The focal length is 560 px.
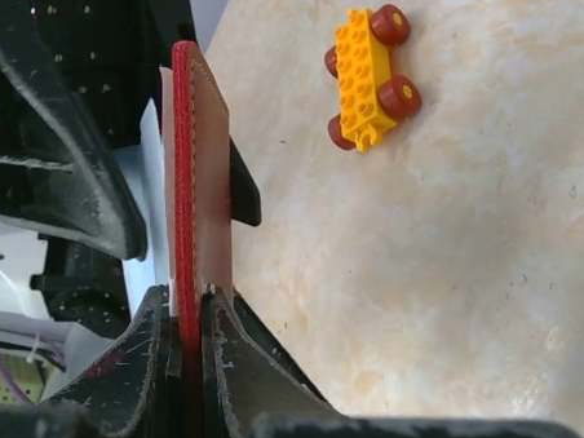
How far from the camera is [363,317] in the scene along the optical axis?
14.48 inches

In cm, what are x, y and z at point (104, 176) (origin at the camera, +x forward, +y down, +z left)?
(15.8, -1.3, 5.5)

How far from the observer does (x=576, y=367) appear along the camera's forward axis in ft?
0.867

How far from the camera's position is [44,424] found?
32mm

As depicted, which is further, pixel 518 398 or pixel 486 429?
pixel 518 398

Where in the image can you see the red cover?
(199, 154)

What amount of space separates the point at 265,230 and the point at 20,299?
210 mm

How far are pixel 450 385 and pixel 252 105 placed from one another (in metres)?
0.349

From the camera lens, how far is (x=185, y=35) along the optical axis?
8.44 inches

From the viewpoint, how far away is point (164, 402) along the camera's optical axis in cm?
7.4

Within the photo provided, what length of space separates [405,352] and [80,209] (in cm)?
22.4

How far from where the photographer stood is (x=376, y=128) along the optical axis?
1.252ft

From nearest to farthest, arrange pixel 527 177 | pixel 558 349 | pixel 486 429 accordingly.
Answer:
pixel 486 429
pixel 558 349
pixel 527 177

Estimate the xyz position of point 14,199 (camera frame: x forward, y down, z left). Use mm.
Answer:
(193, -7, 102)

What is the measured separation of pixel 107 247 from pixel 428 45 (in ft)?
0.979

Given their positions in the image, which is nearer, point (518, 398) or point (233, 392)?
point (233, 392)

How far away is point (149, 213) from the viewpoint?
0.180 metres

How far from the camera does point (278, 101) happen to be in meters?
0.528
